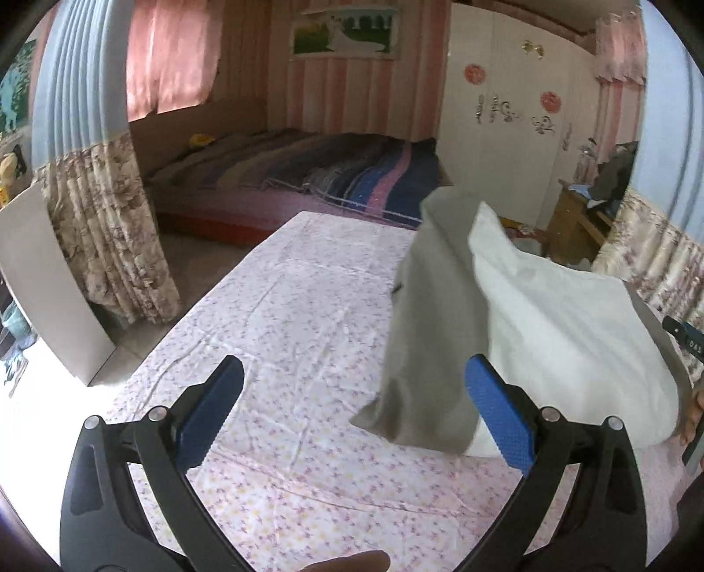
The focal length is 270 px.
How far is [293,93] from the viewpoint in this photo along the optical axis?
2.729m

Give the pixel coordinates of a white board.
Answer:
(48, 281)

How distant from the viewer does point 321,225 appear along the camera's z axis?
53.1 cm

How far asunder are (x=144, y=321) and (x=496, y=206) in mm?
2982

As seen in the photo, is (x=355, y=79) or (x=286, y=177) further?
(x=355, y=79)

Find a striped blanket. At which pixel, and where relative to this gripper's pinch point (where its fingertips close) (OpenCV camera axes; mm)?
[334, 175], offset (-99, -603, 1252)

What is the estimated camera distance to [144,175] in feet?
5.246

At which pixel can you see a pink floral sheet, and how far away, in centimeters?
[281, 317], 33.0 centimeters

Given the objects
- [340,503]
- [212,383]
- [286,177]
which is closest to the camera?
[212,383]

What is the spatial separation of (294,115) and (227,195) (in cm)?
213.6

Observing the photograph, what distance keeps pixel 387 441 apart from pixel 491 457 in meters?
0.105

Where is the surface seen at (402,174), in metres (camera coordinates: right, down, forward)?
(0.308, -0.661, 1.560)

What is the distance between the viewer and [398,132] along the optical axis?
275.0 centimetres

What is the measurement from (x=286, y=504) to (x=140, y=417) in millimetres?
176

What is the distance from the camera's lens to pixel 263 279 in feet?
1.271

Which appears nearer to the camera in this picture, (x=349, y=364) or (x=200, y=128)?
(x=349, y=364)

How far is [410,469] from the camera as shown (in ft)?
0.631

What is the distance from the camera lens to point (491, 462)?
190 mm

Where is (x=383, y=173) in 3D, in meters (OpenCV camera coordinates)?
(0.186, -0.646, 1.523)

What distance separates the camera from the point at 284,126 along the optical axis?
3032 mm
